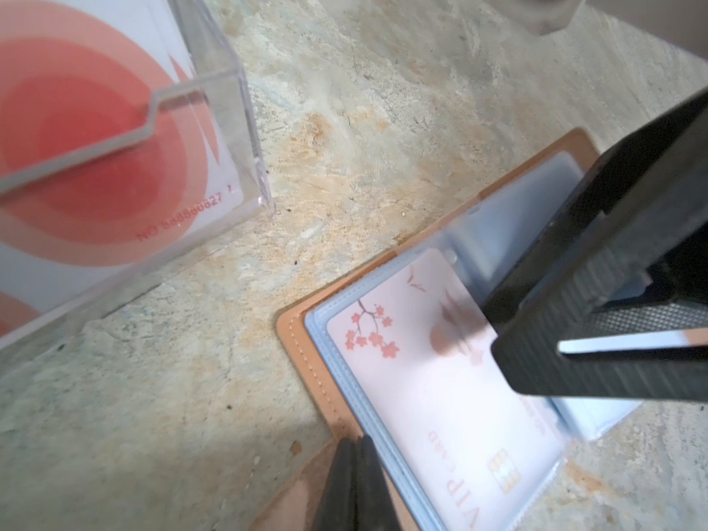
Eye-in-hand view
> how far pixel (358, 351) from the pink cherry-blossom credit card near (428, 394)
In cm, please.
Approximately 2.8 centimetres.
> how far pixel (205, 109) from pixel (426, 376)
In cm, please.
Approximately 10.4 centimetres.
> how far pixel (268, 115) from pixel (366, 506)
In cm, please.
Approximately 12.9 centimetres.
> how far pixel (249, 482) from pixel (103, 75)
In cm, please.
Approximately 10.4 centimetres.
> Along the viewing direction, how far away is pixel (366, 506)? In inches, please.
About 2.5 inches.
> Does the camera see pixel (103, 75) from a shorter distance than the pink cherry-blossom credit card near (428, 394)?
Yes.
